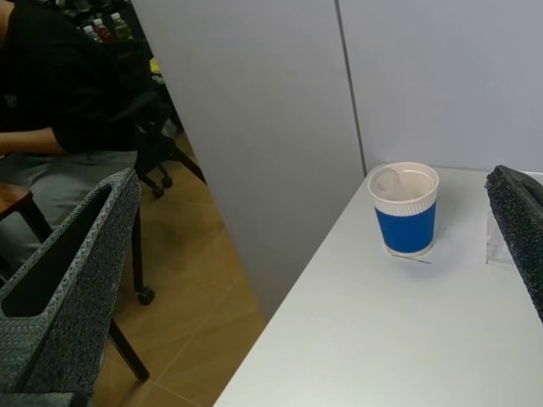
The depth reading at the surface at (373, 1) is 21.8 in.
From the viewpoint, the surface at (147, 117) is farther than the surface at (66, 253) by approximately 58.3 in.
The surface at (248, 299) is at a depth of 64.7 in.
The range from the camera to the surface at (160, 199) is 94.6 in.
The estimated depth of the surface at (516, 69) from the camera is 20.4 in.
